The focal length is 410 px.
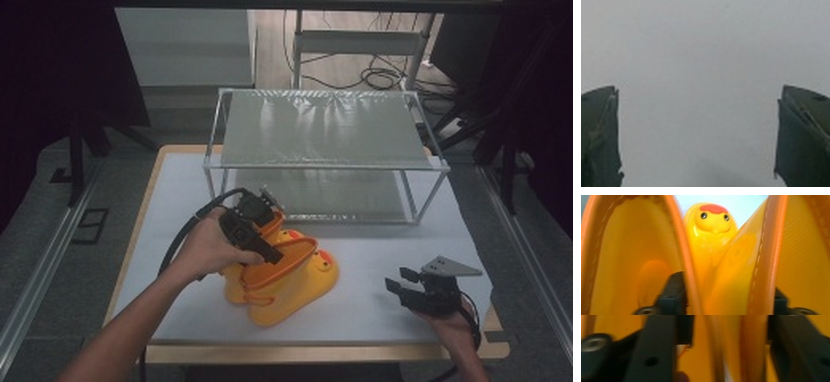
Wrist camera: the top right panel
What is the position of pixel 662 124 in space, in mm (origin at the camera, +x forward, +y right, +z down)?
(147, -16, 11)

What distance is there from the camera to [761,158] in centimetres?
13.9

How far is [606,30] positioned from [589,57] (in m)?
0.016

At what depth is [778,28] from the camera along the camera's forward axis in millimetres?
173

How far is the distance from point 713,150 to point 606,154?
0.064m

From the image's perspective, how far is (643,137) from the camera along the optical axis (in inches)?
5.68

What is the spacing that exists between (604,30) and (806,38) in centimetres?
8.5

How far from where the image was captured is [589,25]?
17.8 cm

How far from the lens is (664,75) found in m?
0.160

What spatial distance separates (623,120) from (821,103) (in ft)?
0.264

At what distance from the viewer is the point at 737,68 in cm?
16.2

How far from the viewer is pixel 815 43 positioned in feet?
0.551

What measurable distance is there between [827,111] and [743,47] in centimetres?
8.5

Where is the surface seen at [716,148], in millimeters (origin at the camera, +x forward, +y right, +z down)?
(142, 4, 19)

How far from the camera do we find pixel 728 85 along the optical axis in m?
0.157

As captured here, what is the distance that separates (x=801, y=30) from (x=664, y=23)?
58 millimetres

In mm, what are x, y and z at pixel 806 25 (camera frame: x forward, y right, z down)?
(174, 41, -28)

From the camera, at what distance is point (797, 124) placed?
88 mm
